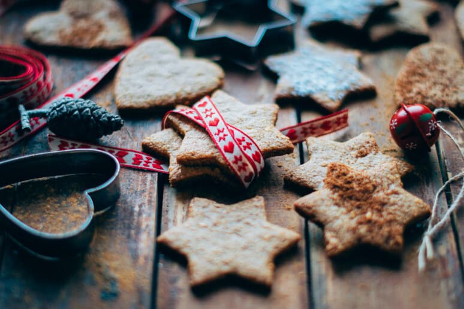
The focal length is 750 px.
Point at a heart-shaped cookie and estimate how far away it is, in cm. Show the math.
Position in the image: (163, 78)
Edge pixels: (116, 80), (223, 74)
Size in the image = √((223 − 116)² + (80 − 74)²) = 107 px
Actual size ≈ 6.4 cm
Distance = focal length × actual size ÷ size in the image = 750 × 6.4 ÷ 107 = 44.9 cm
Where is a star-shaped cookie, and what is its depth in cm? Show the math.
Position in the image: (229, 241)
Edge pixels: (158, 237), (295, 243)
Size in the image = √((295 − 158)² + (243 − 237)²) = 137 px
Actual size ≈ 6.6 cm
Distance = focal length × actual size ÷ size in the image = 750 × 6.6 ÷ 137 = 36.1 cm
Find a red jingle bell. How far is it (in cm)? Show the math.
Position in the image: (414, 127)
Edge pixels: (395, 112), (434, 143)
Size in the image = √((434 − 395)² + (143 − 112)²) = 50 px
Actual size ≈ 2.6 cm
Distance = focal length × actual size ÷ size in the image = 750 × 2.6 ÷ 50 = 39.0 cm
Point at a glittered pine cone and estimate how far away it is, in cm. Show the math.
Position in the image: (81, 119)
Edge pixels: (47, 114), (123, 124)
Size in the image = √((123 − 47)² + (124 − 114)²) = 77 px
Actual size ≈ 4.1 cm
Distance = focal length × actual size ÷ size in the image = 750 × 4.1 ÷ 77 = 39.9 cm
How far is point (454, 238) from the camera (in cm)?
37.1
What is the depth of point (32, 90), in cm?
43.3
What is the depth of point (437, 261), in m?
0.362
